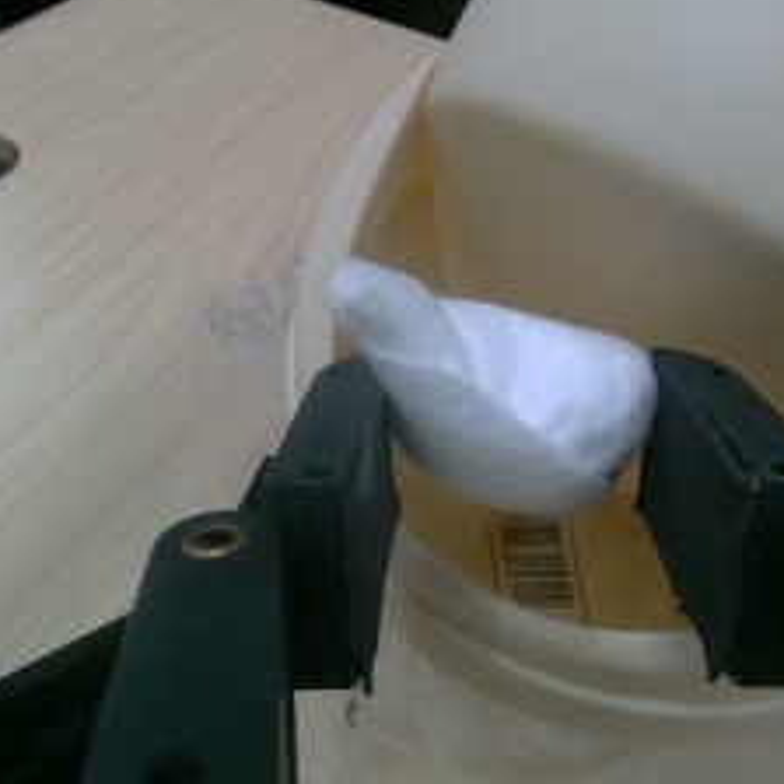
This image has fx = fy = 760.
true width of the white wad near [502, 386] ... 2.4 cm
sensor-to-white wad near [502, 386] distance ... 9.4 cm
